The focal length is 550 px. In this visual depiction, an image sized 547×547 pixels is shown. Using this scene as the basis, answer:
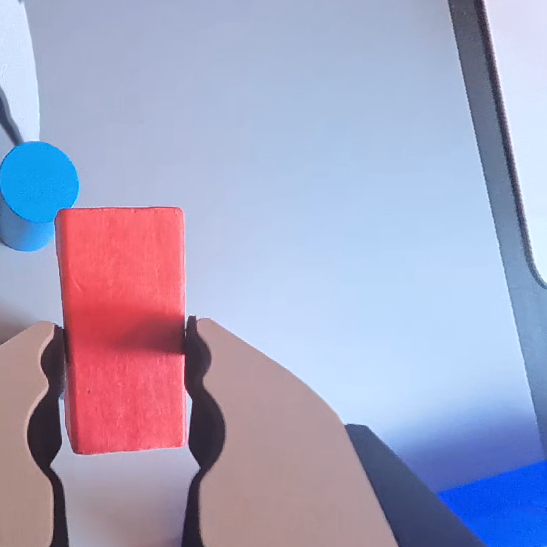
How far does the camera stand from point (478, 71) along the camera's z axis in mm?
395

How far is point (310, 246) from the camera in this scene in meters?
0.322

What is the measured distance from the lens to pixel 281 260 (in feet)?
1.022

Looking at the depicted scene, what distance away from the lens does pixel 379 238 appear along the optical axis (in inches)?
13.60

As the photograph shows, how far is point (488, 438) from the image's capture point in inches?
14.51

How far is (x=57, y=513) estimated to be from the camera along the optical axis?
6.8 centimetres

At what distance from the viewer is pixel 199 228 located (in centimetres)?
28.9
